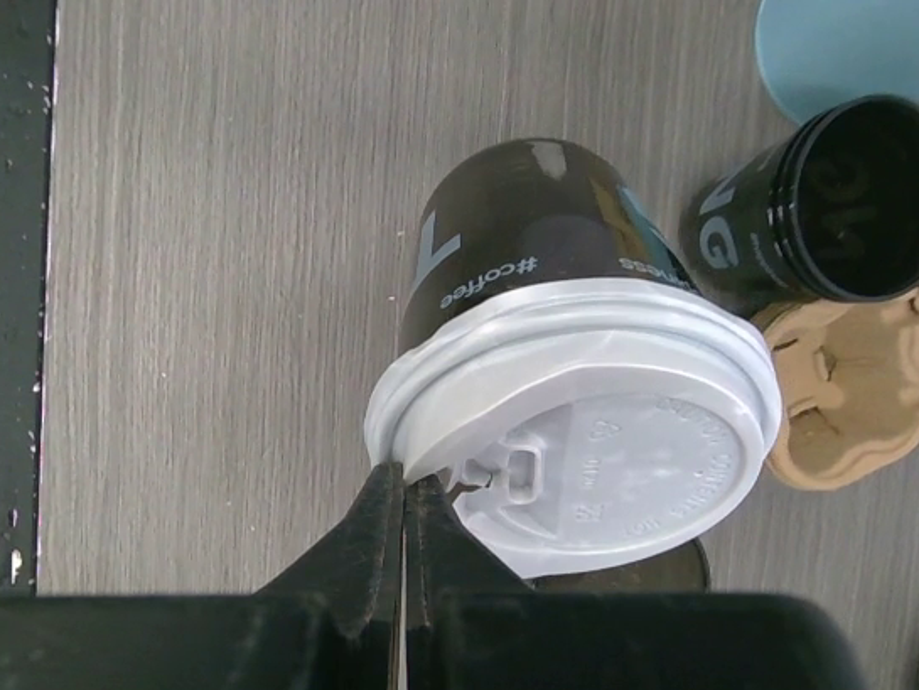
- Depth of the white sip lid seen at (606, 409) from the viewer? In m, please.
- Approximately 0.126 meters.
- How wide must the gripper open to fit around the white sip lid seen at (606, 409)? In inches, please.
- 2.9 inches
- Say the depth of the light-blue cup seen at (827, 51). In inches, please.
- 13.4 inches, roughly.
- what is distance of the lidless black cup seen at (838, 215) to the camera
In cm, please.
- I'd estimate 34.6 centimeters.
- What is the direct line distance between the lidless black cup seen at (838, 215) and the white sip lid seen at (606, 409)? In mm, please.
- The distance is about 306 millimeters.
